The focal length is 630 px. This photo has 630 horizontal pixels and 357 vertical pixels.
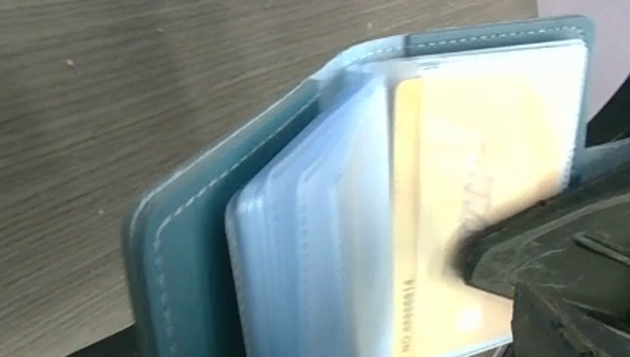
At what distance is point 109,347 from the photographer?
0.336 ft

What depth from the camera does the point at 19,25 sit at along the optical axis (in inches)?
8.51

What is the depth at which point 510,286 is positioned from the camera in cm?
17.0

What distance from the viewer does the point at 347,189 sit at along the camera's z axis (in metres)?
0.12

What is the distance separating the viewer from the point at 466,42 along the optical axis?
14.9 cm

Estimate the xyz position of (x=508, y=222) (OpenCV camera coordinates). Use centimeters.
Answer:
(5.4, 1.2, 16.8)

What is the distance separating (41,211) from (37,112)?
0.107 ft

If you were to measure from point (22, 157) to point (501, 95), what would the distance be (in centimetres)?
15.3

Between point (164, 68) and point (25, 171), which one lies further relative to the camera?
point (164, 68)

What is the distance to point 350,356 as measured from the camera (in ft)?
0.40

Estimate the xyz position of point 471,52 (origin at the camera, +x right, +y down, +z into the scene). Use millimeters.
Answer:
(37, -30, 148)

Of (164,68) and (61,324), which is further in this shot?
(164,68)

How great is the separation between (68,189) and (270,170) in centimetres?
15.5

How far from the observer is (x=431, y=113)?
14.9cm

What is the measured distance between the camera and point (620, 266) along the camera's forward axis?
184 mm

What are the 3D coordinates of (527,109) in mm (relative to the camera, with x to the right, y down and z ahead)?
(55, -18, 158)

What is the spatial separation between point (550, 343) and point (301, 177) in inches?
2.09

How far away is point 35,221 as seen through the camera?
0.705 ft

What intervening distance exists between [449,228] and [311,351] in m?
0.07

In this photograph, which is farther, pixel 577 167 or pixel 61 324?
pixel 61 324

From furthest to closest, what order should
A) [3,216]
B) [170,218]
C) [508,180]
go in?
[3,216] → [508,180] → [170,218]

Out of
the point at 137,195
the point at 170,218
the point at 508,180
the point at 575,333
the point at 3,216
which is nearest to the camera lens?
the point at 170,218

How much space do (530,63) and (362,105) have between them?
54 millimetres
